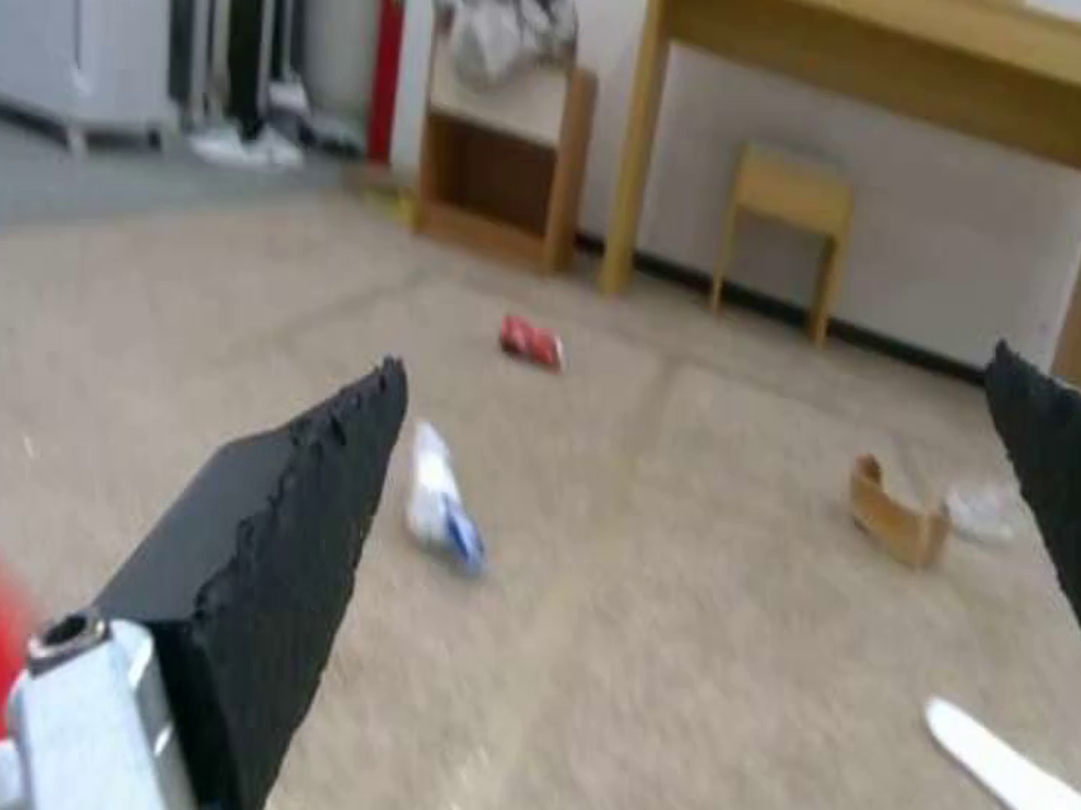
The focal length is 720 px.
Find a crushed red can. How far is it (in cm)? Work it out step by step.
Pixel: (533, 344)
Opposite edges: (501, 331), (562, 353)
Span in pixels = √((562 - 501)² + (353 - 331)²) = 65 px
Real span ≈ 12.2 cm
Depth = focal length · real span / span in pixels = 720 · 12.2 / 65 = 135.1 cm
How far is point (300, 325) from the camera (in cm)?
126.1
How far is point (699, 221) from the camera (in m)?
2.371
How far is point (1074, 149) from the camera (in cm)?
205.1
